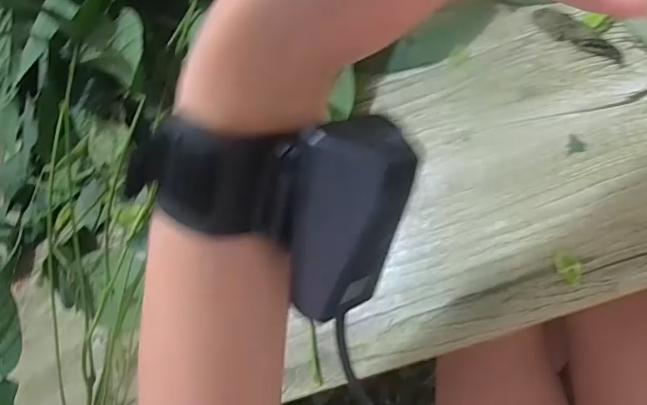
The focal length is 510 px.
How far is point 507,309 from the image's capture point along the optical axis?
28.0cm

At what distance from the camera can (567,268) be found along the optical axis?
26.7cm

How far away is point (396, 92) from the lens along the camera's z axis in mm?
355

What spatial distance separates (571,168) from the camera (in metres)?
0.285

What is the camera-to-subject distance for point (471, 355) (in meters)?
0.444

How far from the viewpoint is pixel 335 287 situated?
0.168 metres

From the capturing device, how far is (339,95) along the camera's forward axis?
354 mm

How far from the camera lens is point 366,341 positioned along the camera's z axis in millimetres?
316

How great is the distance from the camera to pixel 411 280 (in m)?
0.310
